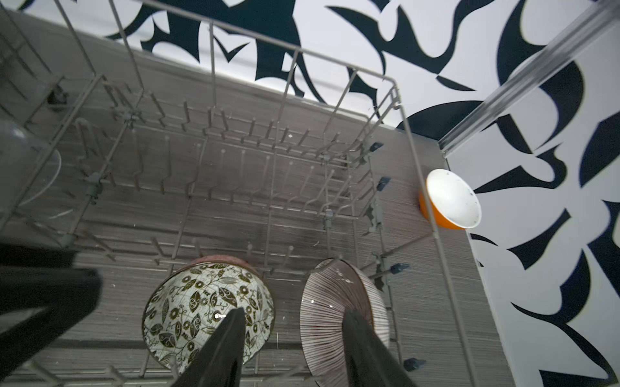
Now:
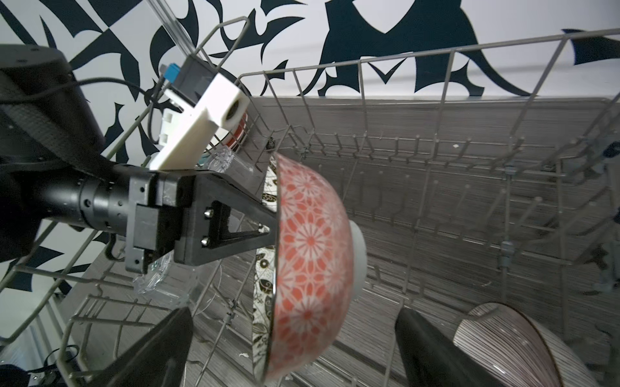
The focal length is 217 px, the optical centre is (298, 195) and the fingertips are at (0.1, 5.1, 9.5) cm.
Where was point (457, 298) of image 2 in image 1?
[302, 258]
